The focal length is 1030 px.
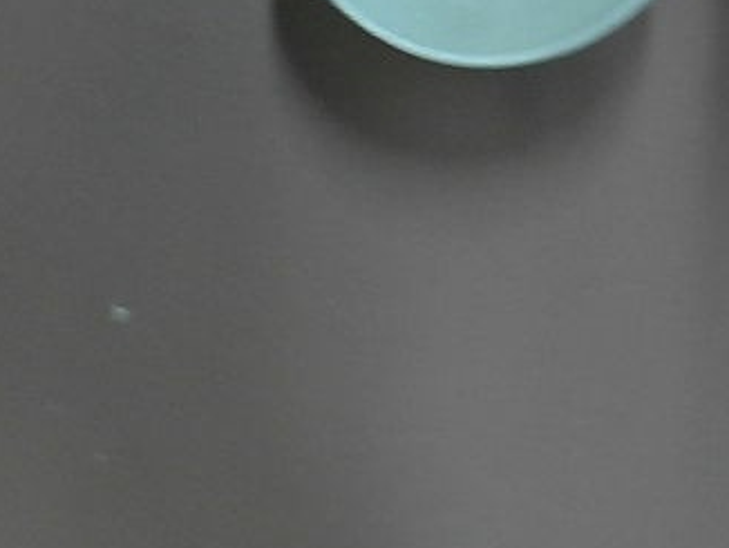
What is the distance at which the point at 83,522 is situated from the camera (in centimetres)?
38.0

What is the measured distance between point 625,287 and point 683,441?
2.38 inches

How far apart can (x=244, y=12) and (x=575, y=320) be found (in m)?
0.164

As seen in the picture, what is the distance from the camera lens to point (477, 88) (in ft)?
1.238

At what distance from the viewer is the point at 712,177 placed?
0.372 meters

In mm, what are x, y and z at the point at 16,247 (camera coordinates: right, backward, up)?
(-126, -383, 10)

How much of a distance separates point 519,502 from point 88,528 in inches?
6.21

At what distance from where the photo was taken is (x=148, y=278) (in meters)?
0.381

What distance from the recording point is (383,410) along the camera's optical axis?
376 mm

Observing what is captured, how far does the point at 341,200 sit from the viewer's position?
378 mm

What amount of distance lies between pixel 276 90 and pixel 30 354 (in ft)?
0.430

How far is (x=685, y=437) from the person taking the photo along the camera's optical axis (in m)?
0.371

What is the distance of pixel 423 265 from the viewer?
376 millimetres

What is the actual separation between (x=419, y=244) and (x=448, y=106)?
52mm

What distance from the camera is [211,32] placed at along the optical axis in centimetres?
38.2

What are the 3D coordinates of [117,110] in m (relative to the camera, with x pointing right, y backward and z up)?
(-0.089, -0.383, 0.059)

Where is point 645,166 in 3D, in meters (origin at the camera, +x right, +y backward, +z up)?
(0.102, -0.374, 0.039)

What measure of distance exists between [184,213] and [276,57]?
0.066 m
